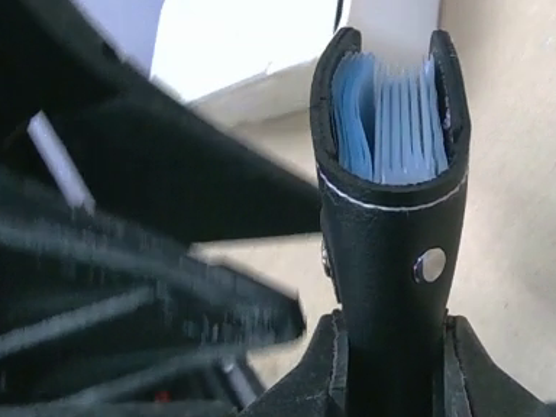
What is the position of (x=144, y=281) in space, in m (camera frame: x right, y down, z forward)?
(-0.030, 0.017, 0.156)

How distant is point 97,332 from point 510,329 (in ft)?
0.49

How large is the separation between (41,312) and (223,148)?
0.06m

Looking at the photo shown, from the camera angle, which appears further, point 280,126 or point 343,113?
point 280,126

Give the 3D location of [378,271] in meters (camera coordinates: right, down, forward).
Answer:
(0.017, 0.010, 0.102)

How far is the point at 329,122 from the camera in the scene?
10.0 cm

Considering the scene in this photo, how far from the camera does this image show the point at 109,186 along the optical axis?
0.673 feet

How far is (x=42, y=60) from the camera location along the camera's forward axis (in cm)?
18.9

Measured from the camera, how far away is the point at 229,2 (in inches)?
17.90

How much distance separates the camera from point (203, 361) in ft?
0.54

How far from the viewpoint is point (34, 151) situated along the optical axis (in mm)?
207

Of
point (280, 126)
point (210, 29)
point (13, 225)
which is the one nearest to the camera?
point (13, 225)

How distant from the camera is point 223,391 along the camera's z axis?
426 mm

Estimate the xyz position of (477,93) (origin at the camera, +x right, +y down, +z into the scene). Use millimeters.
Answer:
(89, -52, 270)

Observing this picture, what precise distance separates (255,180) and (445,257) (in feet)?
0.32

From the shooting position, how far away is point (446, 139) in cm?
9.9

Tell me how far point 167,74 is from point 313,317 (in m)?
0.24

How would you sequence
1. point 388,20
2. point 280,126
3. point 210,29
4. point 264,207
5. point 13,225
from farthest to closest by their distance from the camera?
point 210,29 → point 280,126 → point 388,20 → point 264,207 → point 13,225

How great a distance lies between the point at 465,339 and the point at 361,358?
20 mm

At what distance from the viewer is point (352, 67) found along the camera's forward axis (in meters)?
0.11

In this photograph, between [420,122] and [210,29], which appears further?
[210,29]

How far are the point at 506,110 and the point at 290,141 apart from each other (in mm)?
191
